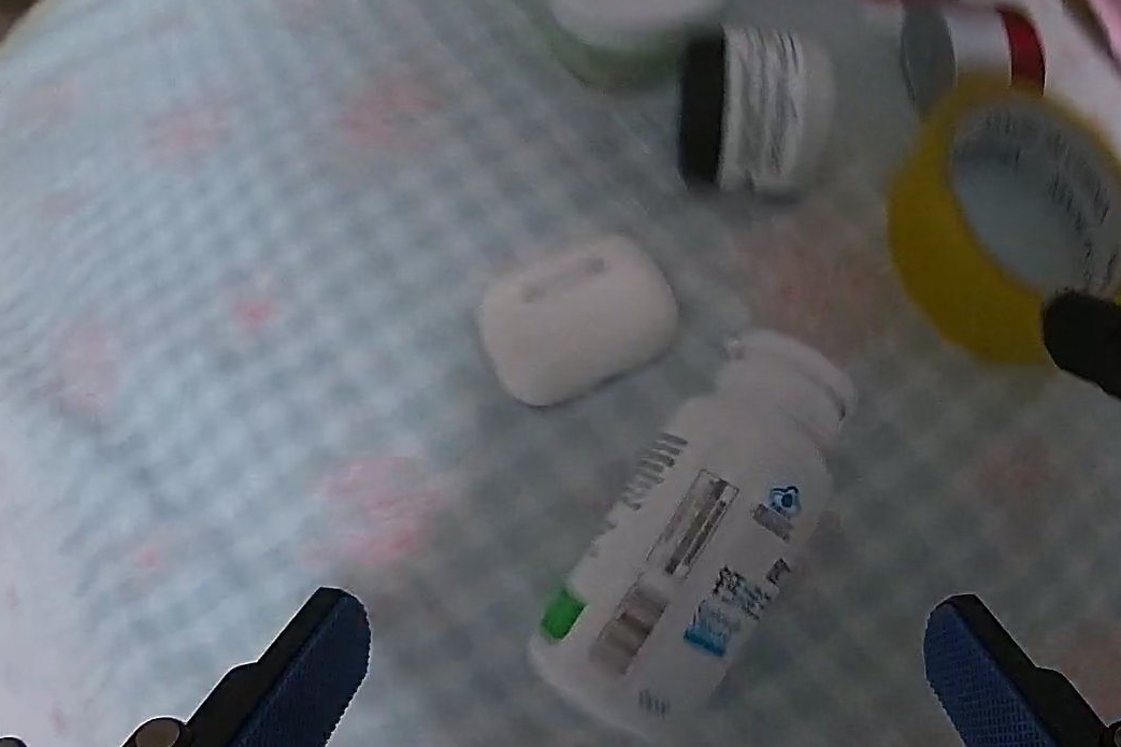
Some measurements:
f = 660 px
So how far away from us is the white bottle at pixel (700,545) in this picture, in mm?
Looks like 170 millimetres.

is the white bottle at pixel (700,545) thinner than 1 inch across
No.

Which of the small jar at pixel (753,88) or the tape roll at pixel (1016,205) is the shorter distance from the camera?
That would be the small jar.

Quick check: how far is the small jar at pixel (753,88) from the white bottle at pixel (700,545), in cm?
I get 14.8 centimetres.

